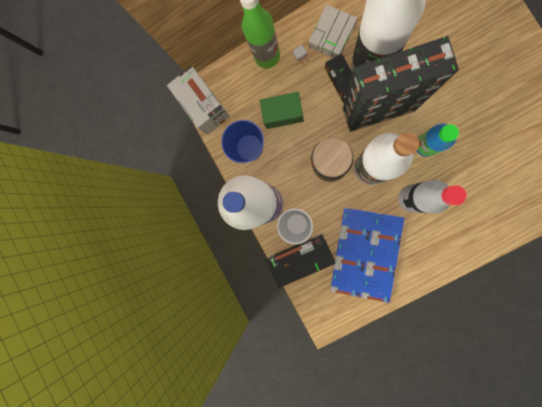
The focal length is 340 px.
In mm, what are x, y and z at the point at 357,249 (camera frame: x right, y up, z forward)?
(189, -101, 744)

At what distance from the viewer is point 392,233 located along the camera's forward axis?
28.95 inches

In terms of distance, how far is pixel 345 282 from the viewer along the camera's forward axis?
74.8 centimetres

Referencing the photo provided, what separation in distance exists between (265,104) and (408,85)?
30.8 centimetres

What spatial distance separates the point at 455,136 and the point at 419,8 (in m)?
0.228

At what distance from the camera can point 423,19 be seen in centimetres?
74.2

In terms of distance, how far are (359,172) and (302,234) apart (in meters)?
0.180

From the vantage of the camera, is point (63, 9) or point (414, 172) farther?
point (63, 9)

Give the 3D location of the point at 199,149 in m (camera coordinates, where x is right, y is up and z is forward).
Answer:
(-0.311, 0.234, 1.485)

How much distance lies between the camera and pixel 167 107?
1.505m

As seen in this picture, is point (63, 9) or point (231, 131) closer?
point (231, 131)

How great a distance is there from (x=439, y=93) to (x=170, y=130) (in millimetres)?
1115

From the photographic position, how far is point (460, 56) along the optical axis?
2.402 feet

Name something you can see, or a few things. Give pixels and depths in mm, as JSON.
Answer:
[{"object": "bottle", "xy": [437, 139], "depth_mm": 636}, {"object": "block", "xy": [281, 110], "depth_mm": 729}]

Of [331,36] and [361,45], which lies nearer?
[361,45]

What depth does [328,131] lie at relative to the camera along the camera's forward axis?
2.517 feet

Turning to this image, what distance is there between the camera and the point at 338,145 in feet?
2.177

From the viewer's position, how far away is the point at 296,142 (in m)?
0.776
